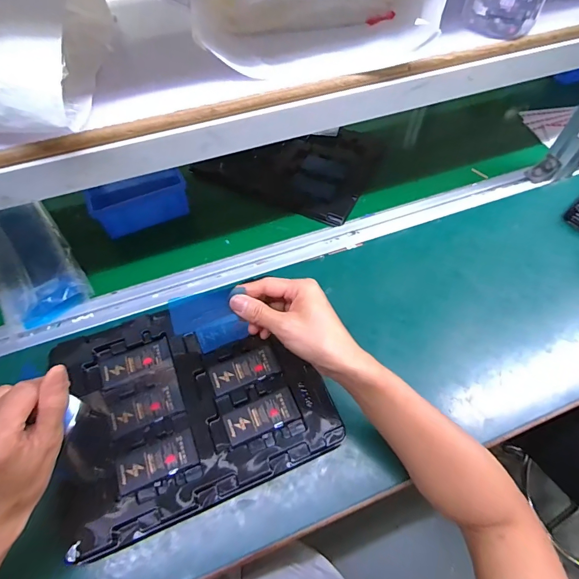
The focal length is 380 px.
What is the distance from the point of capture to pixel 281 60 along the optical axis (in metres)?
0.396

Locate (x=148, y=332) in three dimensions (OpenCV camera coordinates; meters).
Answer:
(-0.166, 0.051, 0.457)

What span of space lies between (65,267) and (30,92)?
27.6 centimetres

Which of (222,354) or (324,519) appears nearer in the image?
(324,519)

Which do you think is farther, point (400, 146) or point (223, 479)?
point (400, 146)

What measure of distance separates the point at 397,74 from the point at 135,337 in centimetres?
41.1

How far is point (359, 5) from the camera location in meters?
0.413

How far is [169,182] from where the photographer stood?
1.768 ft

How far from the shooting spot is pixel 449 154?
0.945m

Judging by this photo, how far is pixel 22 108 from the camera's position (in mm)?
291

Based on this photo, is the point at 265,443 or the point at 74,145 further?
the point at 265,443

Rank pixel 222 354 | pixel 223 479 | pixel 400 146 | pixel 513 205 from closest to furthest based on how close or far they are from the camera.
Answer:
pixel 223 479 → pixel 222 354 → pixel 513 205 → pixel 400 146

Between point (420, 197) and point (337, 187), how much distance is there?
132mm

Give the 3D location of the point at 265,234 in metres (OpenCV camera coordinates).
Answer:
(-0.035, -0.082, 0.571)

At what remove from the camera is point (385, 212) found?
1.944ft

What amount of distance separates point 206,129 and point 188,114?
0.022 metres

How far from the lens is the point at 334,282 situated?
528mm

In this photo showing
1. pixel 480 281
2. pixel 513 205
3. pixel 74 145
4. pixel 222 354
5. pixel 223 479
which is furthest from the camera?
pixel 513 205

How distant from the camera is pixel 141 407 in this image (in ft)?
1.351

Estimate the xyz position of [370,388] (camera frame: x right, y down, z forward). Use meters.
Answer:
(0.072, 0.088, 0.345)

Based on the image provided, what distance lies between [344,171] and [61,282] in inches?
17.53

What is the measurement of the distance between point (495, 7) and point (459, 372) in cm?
40.4

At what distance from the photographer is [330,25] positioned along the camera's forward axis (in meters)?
0.425
